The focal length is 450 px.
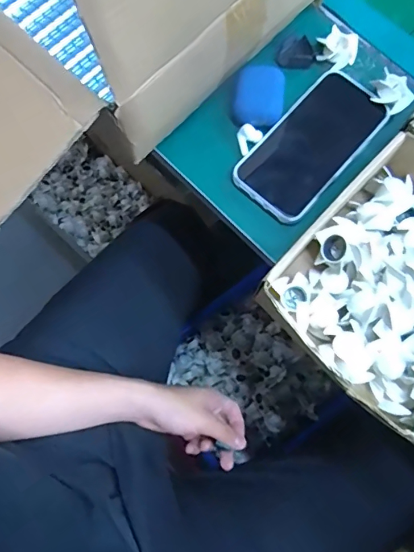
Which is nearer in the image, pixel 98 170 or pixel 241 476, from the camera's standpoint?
pixel 241 476

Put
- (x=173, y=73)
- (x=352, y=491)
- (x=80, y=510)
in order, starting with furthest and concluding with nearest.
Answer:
(x=352, y=491), (x=80, y=510), (x=173, y=73)

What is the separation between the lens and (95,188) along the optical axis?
43.47 inches

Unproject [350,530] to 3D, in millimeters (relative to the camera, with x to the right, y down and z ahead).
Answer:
(150, 267, 474)

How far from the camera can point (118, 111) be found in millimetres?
349

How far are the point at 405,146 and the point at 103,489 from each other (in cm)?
45.8

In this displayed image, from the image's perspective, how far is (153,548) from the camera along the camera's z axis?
0.475 metres

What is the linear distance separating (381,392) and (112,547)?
273 mm

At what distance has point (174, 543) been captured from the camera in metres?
0.484

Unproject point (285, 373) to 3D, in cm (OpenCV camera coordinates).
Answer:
(16.2, 19.9, 92.1)

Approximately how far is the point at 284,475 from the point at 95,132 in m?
0.868

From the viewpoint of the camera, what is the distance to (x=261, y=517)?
0.501m

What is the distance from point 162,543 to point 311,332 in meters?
0.285

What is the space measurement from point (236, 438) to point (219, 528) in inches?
3.77

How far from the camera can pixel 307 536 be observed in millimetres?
478

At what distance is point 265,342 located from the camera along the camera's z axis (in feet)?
3.179

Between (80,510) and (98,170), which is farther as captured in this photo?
(98,170)

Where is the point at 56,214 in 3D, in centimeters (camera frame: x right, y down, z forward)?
(-36.8, -15.0, 109.9)

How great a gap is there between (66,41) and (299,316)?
34.0 cm

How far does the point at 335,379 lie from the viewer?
0.348 meters

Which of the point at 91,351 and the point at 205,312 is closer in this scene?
the point at 91,351

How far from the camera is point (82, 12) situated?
0.245 meters

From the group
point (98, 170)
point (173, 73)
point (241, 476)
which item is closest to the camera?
point (173, 73)
